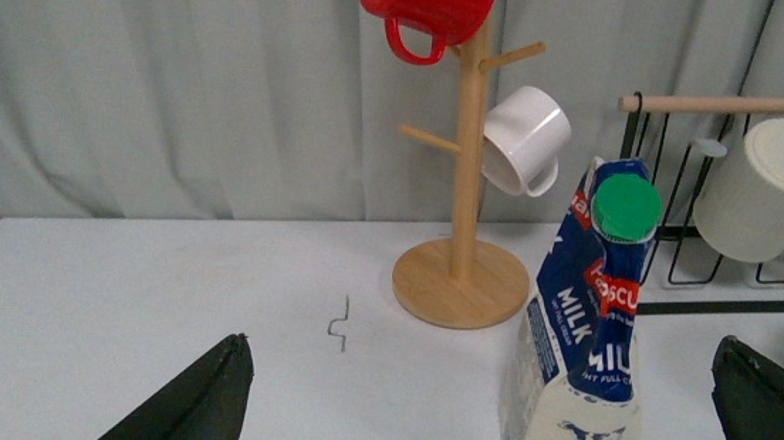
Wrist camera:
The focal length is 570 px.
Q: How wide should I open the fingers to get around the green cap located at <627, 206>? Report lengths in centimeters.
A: Approximately 3.1 centimeters
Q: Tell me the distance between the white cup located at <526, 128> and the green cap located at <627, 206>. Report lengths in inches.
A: Approximately 8.3 inches
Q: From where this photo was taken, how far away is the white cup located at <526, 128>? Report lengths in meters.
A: Approximately 0.456 meters
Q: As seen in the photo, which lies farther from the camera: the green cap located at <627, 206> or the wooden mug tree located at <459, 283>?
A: The wooden mug tree
